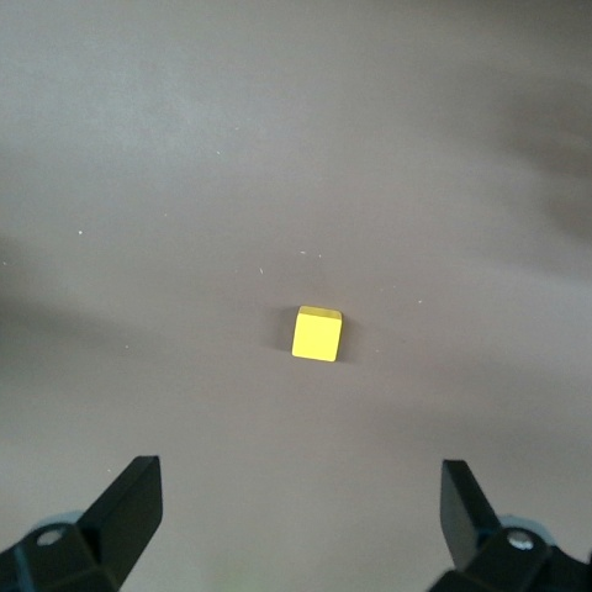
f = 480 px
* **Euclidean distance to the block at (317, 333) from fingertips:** 0.367 m
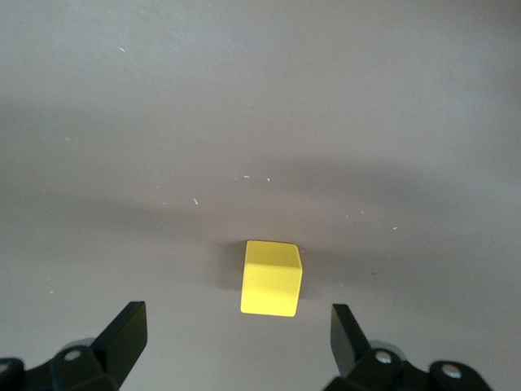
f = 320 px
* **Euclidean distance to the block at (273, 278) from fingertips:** 0.107 m
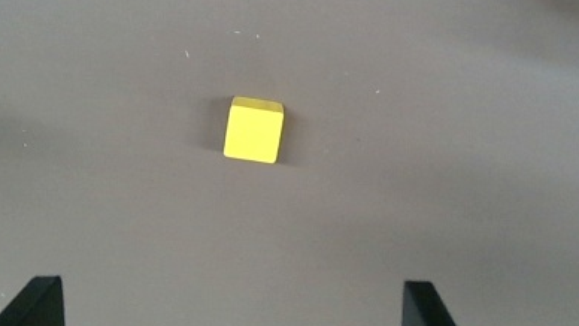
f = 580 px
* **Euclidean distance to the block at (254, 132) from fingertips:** 0.371 m
